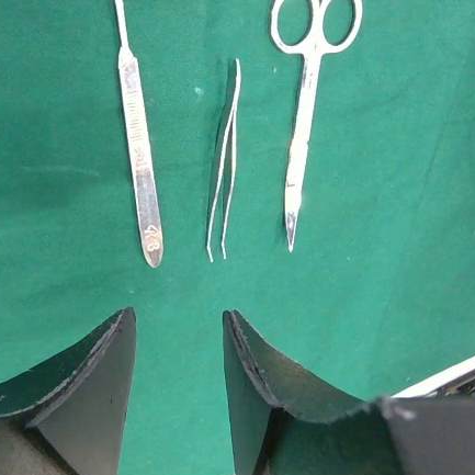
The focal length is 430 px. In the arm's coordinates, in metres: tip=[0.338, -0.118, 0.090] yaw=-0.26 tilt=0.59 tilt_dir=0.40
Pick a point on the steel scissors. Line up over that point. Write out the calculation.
Steel scissors: pixel (313, 46)
Going straight down, the gripper lands at: (114, 233)
Error right in the image ≈ 0.105 m
Error up in the image ≈ 0.077 m
Image right, in the arm's axes = (cos(yaw), sin(yaw)) = (cos(-0.26), sin(-0.26)) = (0.966, -0.257)
Image up, in the arm's axes = (-sin(yaw), cos(yaw)) = (0.257, 0.966)
Move = error right × image right + error up × image up = 0.105 × (0.966, -0.257) + 0.077 × (0.257, 0.966) = (0.121, 0.047) m
New position = tip + move = (0.338, -0.118) + (0.121, 0.047) = (0.459, -0.071) m
Distance to move = √(0.121² + 0.047²) = 0.130 m
Lined up before the move (within 0.02 m)? 0.130 ≥ 0.02, so no
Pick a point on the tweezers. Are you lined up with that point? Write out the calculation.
Tweezers: pixel (227, 126)
Going straight down, the gripper lands at: (114, 233)
Error right in the image ≈ 0.057 m
Error up in the image ≈ 0.045 m
Image right, in the arm's axes = (cos(yaw), sin(yaw)) = (cos(-0.26), sin(-0.26)) = (0.966, -0.257)
Image up, in the arm's axes = (-sin(yaw), cos(yaw)) = (0.257, 0.966)
Move = error right × image right + error up × image up = 0.057 × (0.966, -0.257) + 0.045 × (0.257, 0.966) = (0.067, 0.029) m
New position = tip + move = (0.338, -0.118) + (0.067, 0.029) = (0.405, -0.089) m
Distance to move = √(0.067² + 0.029²) = 0.073 m
Lined up (within 0.02 m)? 0.073 ≥ 0.02, so no
